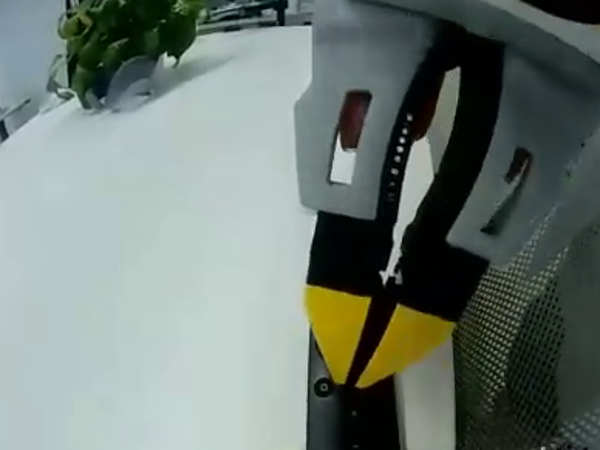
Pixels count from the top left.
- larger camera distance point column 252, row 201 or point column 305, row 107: point column 252, row 201
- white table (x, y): column 78, row 334
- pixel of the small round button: column 322, row 387
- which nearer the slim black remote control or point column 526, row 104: point column 526, row 104
